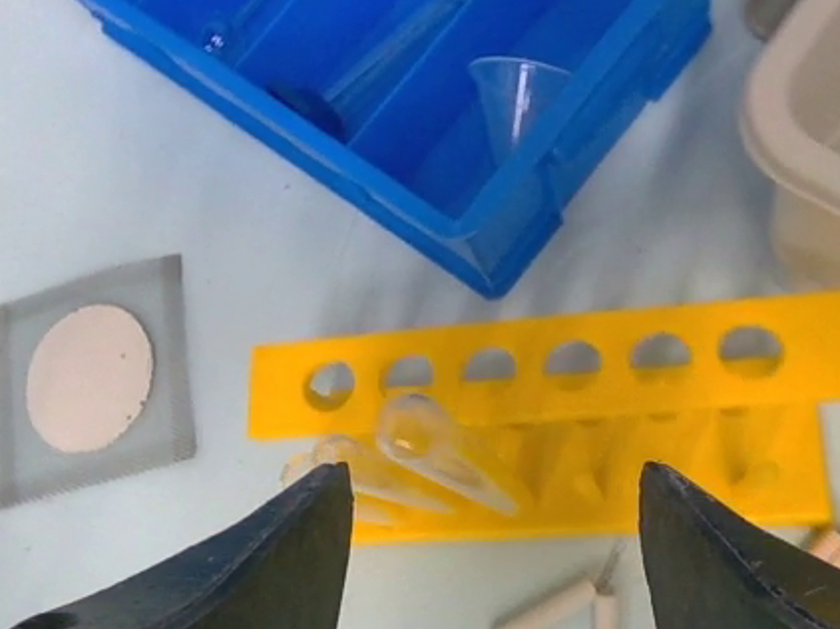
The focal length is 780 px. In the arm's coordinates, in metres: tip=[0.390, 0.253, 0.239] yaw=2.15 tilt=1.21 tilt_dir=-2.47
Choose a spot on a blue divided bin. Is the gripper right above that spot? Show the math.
Blue divided bin: pixel (355, 16)
Where the gripper would land: (605, 575)
Gap right in the picture ≈ -0.121 m
Gap up in the picture ≈ 0.301 m
Picture right, in the arm's axes = (cos(yaw), sin(yaw)) = (cos(2.15), sin(2.15)) = (-0.547, 0.837)
Picture up, in the arm's axes = (-sin(yaw), cos(yaw)) = (-0.837, -0.547)
Move = gap right * picture right + gap up * picture up = -0.121 * (-0.547, 0.837) + 0.301 * (-0.837, -0.547) = (-0.186, -0.266) m
Goal = tip + move = (0.390, 0.253) + (-0.186, -0.266) = (0.204, -0.013) m
Length of the move = sqrt((-0.186)^2 + (-0.266)^2) = 0.325 m
Lined up (within 0.02 m)? 0.325 >= 0.02, so no
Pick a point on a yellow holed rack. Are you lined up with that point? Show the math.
Yellow holed rack: pixel (699, 389)
Where the gripper would land: (605, 575)
Gap right in the picture ≈ 0.044 m
Gap up in the picture ≈ 0.056 m
Picture right, in the arm's axes = (cos(yaw), sin(yaw)) = (cos(2.15), sin(2.15)) = (-0.547, 0.837)
Picture up, in the arm's axes = (-sin(yaw), cos(yaw)) = (-0.837, -0.547)
Move = gap right * picture right + gap up * picture up = 0.044 * (-0.547, 0.837) + 0.056 * (-0.837, -0.547) = (-0.071, 0.006) m
Goal = tip + move = (0.390, 0.253) + (-0.071, 0.006) = (0.319, 0.259) m
Length of the move = sqrt((-0.071)^2 + 0.006^2) = 0.071 m
Lined up (within 0.02 m)? 0.071 >= 0.02, so no
